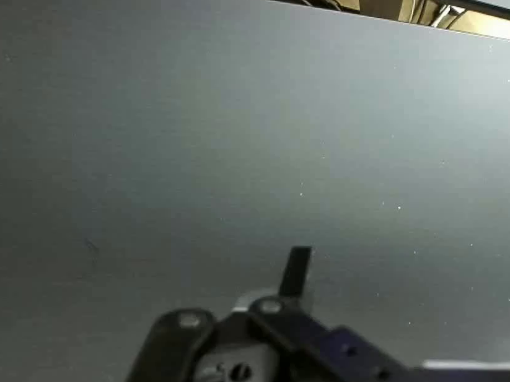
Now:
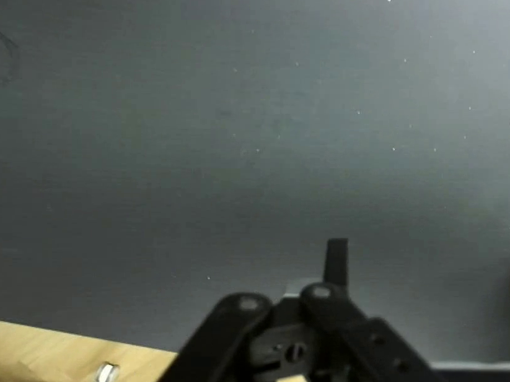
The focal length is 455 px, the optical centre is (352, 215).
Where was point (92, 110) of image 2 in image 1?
[155, 299]
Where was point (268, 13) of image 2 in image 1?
[302, 222]
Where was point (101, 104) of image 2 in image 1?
[163, 294]
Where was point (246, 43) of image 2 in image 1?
[285, 244]
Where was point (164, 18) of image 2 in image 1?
[219, 228]
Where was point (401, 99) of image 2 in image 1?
[413, 283]
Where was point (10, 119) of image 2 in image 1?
[86, 307]
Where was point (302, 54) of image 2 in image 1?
[330, 251]
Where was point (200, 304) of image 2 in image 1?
out of view
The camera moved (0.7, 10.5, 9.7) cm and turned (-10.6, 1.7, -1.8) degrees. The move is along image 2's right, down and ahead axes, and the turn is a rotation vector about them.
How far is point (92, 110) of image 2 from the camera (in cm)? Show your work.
Match in image 1: (155, 299)
Lens distortion: small
Corrected for the turn = (155, 299) rotated by (10.6, -1.7, 1.8) degrees = (141, 208)
Parallax in y = 208 - 110 = 98 px
Pixels from centre = 208 - 215 = -7 px
Depth = (focal length * move down - pixels from centre * move ahead) / parallax = (455 * 10.5 - (-7) * 9.7) / 98 = (4777.5 - (-67.9)) / 98 = 4845.4 / 98 = 49.4 cm
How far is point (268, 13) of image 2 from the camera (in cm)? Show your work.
Match in image 1: (302, 222)
Lens distortion: small
Corrected for the turn = (302, 222) rotated by (10.6, -1.7, 1.8) degrees = (289, 135)
Parallax in y = 135 - 13 = 122 px
Pixels from centre = 135 - 215 = -80 px
Depth = (focal length * move down - pixels from centre * move ahead) / parallax = (455 * 10.5 - (-80) * 9.7) / 122 = (4777.5 - (-776)) / 122 = 5553.5 / 122 = 45.5 cm
